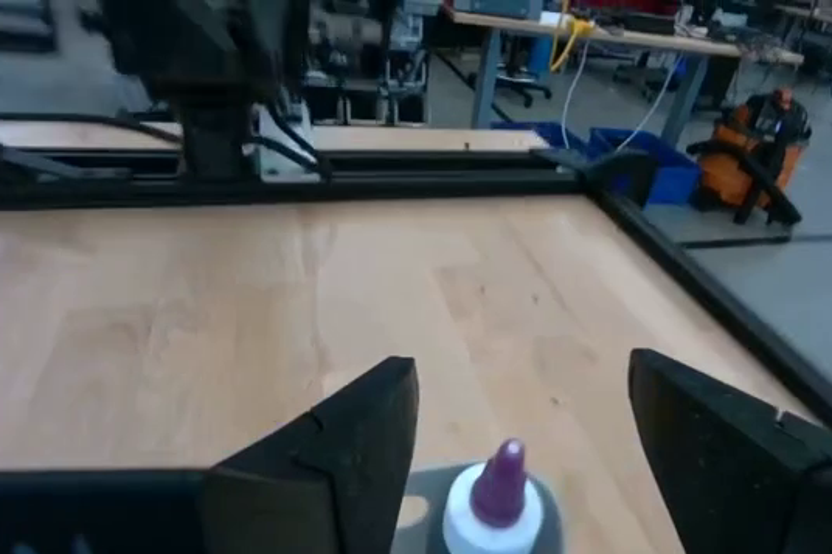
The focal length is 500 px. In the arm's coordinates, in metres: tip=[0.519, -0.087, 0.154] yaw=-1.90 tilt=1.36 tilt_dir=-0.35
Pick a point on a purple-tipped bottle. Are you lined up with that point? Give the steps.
Purple-tipped bottle: at (500, 500)
Where the gripper would land, going straight down: (497, 481)
Gap right in the picture ≈ 0.002 m
Gap up in the picture ≈ -0.002 m
Picture right, in the arm's axes = (cos(yaw), sin(yaw)) = (cos(-1.90), sin(-1.90)) = (-0.323, -0.946)
Picture up, in the arm's axes = (-sin(yaw), cos(yaw)) = (0.946, -0.323)
Move = gap right × picture right + gap up × picture up = 0.002 × (-0.323, -0.946) + (-0.002) × (0.946, -0.323) = (-0.003, -0.001) m
Goal = tip + move = (0.519, -0.087) + (-0.003, -0.001) = (0.516, -0.088) m
Distance to move = √((-0.003)² + (-0.001)²) = 0.003 m
Lined up (within 0.02 m)? 0.003 < 0.02, so yes
